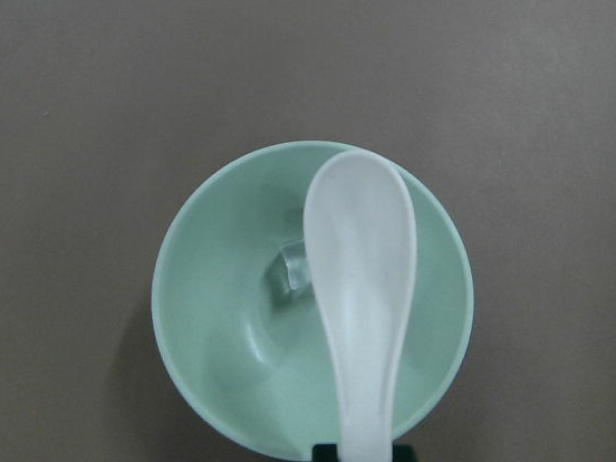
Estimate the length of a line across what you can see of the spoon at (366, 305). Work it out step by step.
Real span ≈ 3.2 cm
Edges: (319, 308), (411, 303)
Span in pixels = √((411 − 319)² + (308 − 303)²) = 92 px
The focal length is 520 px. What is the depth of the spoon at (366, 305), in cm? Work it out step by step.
Depth = focal length × real span / span in pixels = 520 × 3.2 / 92 = 18.1 cm
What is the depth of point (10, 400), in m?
0.252
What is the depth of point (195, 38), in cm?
33.0
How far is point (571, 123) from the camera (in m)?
0.311
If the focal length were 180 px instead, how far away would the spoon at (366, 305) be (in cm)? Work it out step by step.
Depth = focal length × real span / span in pixels = 180 × 3.2 / 92 = 6.3 cm
